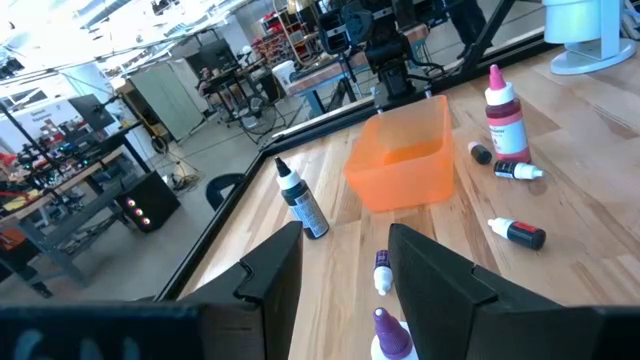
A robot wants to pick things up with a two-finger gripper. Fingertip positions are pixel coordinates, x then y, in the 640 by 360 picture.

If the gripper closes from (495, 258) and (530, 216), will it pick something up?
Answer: Yes

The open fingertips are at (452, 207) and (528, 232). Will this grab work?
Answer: No

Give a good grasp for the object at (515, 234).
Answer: [[473, 223], [566, 253]]

